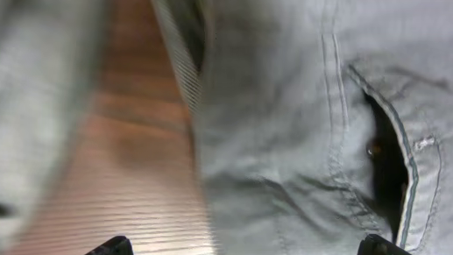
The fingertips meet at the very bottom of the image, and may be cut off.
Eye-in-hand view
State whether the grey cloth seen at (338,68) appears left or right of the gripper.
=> right
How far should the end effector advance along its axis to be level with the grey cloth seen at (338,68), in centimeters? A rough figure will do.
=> 14
